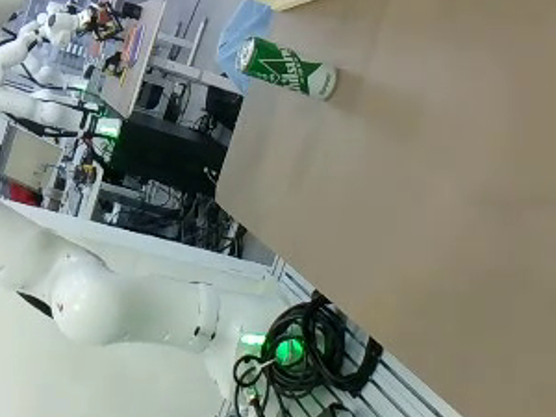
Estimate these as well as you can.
pixel (403, 356) distance from lens (cm)	69.8
pixel (73, 403) distance from lens (cm)	132.9
pixel (449, 334) distance from lens (cm)	63.4
pixel (19, 321) distance from lens (cm)	126.9
pixel (251, 356) distance from lens (cm)	102.4
pixel (384, 317) distance from lens (cm)	75.5
